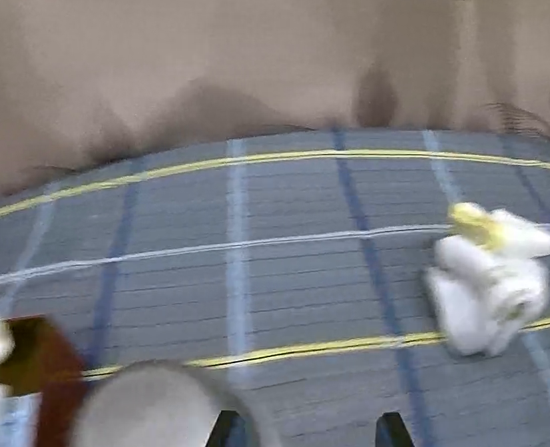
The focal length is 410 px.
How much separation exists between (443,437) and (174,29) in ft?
1.297

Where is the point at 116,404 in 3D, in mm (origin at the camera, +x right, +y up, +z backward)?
(-85, -89, -185)

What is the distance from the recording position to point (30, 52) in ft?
1.074

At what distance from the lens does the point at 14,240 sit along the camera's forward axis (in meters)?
0.366

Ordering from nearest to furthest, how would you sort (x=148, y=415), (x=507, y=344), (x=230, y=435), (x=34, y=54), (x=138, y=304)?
1. (x=230, y=435)
2. (x=148, y=415)
3. (x=507, y=344)
4. (x=138, y=304)
5. (x=34, y=54)

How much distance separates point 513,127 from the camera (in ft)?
1.493

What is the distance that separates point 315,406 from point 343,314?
72 millimetres

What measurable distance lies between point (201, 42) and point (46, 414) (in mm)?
333

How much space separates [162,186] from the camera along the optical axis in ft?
1.295

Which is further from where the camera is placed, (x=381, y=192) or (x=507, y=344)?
(x=381, y=192)

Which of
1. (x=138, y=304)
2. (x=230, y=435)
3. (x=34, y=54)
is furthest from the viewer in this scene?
(x=34, y=54)

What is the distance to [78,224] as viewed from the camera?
0.370 m

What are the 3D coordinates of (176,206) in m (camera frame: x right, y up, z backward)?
(-0.091, 0.018, -0.376)

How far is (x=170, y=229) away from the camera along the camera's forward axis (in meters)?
0.353

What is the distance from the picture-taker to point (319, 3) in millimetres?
353

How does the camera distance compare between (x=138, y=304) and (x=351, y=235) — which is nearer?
(x=138, y=304)

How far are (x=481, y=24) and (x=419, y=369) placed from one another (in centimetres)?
36.7

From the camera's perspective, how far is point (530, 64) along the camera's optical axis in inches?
15.73

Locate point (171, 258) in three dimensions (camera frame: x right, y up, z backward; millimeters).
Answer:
(-84, -26, -325)

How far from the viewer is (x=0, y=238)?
1.221ft

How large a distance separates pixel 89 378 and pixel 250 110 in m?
0.297

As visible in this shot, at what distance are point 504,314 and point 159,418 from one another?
202 millimetres

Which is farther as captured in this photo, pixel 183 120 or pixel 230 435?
pixel 183 120
